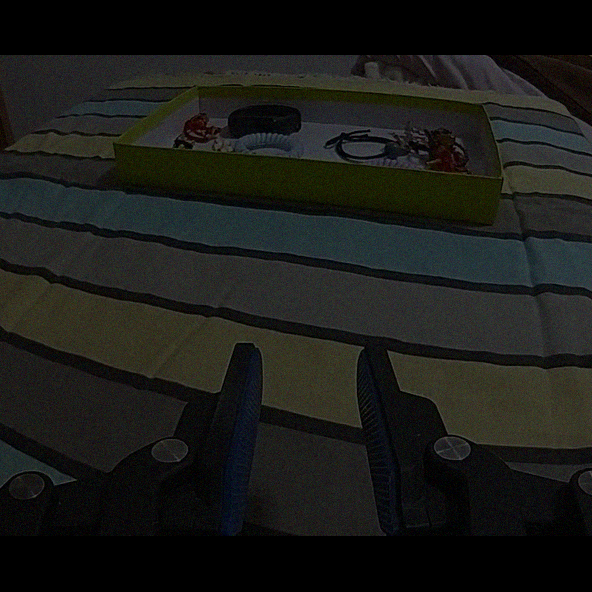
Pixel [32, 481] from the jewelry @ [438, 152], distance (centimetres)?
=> ~33.7cm
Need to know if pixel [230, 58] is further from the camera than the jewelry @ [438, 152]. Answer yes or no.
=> yes
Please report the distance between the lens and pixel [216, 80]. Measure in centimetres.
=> ~55.1cm
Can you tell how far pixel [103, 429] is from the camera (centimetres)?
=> ~18.5cm
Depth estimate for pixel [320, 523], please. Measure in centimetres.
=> ~15.5cm
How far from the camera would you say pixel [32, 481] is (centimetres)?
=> ~7.0cm
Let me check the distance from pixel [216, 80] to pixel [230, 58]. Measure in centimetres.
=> ~89.6cm
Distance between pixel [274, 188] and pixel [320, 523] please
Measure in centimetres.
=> ~22.2cm
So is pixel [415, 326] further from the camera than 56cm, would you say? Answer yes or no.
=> no
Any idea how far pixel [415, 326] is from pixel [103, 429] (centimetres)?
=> ~15.1cm
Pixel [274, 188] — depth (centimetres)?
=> ~31.5cm
